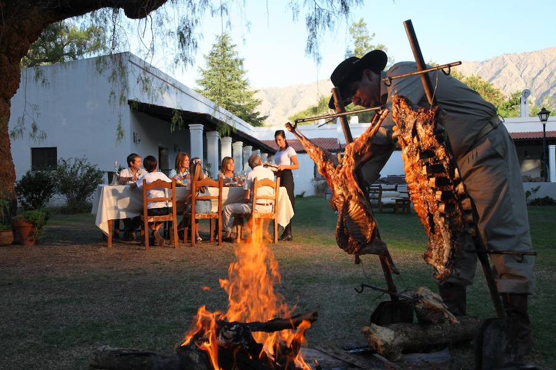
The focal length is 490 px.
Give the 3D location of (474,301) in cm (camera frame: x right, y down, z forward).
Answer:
(176, 104, 436)

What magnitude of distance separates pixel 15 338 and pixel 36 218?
6.09 m

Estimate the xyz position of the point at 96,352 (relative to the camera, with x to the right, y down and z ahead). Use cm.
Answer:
(-85, 79, 228)

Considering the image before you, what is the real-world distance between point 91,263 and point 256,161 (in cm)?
332

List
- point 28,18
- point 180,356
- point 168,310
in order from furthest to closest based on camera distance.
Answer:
point 28,18
point 168,310
point 180,356

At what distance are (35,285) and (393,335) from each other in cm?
431

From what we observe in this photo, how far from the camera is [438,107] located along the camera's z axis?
2133 mm

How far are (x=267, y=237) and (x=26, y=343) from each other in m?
6.37

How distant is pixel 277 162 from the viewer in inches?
360

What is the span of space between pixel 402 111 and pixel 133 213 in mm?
7014

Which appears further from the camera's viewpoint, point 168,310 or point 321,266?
point 321,266

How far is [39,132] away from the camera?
19000mm

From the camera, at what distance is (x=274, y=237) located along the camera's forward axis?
8.90m

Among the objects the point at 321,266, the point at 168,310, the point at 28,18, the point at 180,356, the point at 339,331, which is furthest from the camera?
the point at 28,18

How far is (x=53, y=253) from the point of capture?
25.9 feet

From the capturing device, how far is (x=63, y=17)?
26.3 feet

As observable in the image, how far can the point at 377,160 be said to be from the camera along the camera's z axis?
286 centimetres

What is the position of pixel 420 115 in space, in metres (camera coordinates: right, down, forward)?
(0.63, -0.31, 2.15)

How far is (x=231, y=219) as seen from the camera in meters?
9.09

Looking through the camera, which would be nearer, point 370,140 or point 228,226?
point 370,140

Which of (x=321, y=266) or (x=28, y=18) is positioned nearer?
(x=321, y=266)

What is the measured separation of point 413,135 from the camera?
218 centimetres

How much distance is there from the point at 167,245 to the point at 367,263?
3.83 m
